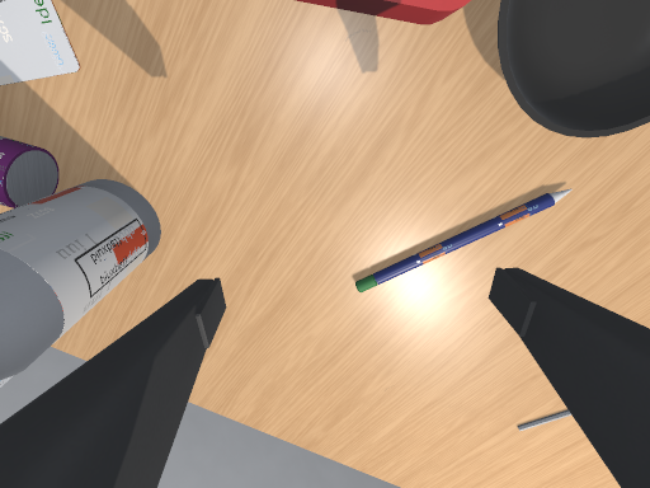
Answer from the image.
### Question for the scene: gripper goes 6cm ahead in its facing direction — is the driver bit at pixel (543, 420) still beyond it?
yes

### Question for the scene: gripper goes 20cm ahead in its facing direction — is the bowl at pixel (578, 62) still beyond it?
no

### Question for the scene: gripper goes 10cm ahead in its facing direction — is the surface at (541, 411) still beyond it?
no

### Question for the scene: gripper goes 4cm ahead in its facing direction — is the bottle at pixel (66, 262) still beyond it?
no

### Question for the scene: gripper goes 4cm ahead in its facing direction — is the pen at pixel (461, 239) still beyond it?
yes

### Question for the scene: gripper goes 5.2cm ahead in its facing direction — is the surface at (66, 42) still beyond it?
yes

